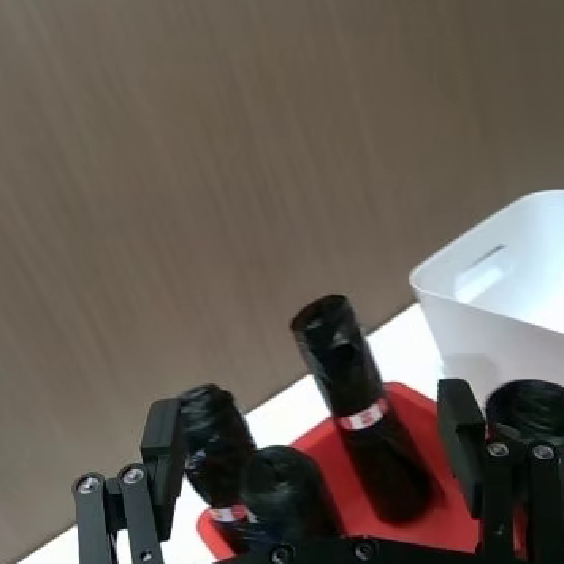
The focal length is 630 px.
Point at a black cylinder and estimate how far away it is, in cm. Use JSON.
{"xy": [396, 482], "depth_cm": 40.9}
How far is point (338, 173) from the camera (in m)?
0.624
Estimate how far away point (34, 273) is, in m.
0.491
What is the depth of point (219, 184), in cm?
56.1
